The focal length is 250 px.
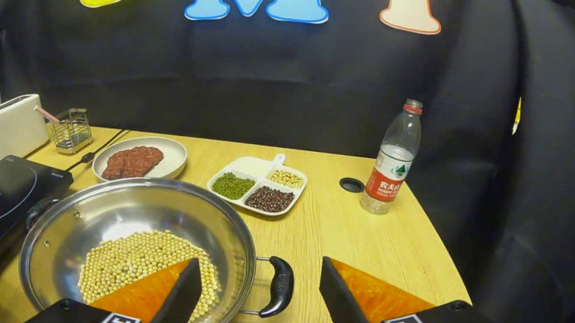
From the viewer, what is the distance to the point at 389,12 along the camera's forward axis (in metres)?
0.490

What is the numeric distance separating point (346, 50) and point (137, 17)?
1.897 feet

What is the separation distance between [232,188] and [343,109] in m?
0.374

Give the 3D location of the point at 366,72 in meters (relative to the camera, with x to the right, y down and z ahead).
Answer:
(0.207, -0.255, 0.577)

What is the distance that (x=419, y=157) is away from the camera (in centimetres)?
66.4

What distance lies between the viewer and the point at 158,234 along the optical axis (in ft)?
1.005

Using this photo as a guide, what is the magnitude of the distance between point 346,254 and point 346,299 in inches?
10.36

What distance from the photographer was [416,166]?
0.673m

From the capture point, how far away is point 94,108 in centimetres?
61.7

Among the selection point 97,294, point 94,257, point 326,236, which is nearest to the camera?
point 97,294

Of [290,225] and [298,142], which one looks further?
[298,142]

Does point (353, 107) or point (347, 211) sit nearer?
point (347, 211)

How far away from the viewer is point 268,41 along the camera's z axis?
54.7 cm

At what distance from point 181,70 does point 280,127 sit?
322 mm

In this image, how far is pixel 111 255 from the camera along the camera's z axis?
247mm

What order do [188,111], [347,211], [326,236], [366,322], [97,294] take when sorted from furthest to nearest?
[188,111], [347,211], [326,236], [97,294], [366,322]

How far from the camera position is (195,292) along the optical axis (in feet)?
0.391

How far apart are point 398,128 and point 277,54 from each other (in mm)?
362

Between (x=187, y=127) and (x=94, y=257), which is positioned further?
(x=187, y=127)

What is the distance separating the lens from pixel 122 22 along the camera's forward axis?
48.6 centimetres

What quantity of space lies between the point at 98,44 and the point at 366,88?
80.1cm

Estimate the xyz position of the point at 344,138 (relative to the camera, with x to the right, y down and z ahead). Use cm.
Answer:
(15.6, -7.1, 66.4)

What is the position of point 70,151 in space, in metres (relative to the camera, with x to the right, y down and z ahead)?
(-0.525, -0.027, 0.437)
